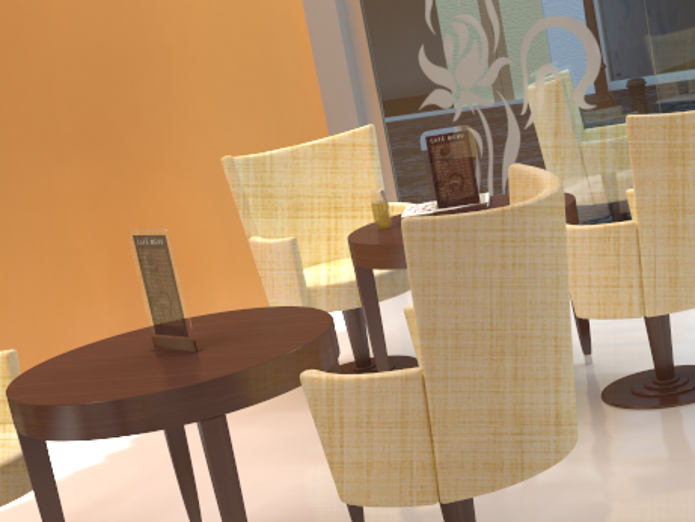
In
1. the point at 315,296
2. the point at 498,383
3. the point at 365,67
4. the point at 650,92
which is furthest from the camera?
the point at 365,67

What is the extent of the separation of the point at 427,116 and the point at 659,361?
107 inches

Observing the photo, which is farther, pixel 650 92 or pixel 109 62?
pixel 650 92

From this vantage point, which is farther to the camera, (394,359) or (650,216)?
(394,359)

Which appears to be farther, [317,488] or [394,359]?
[394,359]

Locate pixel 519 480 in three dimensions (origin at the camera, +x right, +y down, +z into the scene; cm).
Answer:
(40, 51, 304)

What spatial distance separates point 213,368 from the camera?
3.34 m

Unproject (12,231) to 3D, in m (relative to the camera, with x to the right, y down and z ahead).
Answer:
(-1.30, -0.11, 5.39)

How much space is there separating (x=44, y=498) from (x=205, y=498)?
3.43 ft

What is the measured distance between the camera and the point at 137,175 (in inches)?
237

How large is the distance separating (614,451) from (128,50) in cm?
301

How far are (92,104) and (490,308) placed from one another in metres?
3.29

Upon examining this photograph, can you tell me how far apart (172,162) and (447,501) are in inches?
137

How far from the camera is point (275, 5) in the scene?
6.96 metres

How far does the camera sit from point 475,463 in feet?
9.83

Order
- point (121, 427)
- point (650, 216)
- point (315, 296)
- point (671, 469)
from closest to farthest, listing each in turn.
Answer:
1. point (121, 427)
2. point (671, 469)
3. point (650, 216)
4. point (315, 296)

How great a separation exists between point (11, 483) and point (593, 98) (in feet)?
12.4

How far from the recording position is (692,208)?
13.9 ft

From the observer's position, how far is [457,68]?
687 centimetres

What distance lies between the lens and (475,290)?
2.90m

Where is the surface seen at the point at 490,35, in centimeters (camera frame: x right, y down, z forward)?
(72, -113, 673)

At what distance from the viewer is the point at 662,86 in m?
6.32

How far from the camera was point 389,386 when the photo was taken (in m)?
2.96
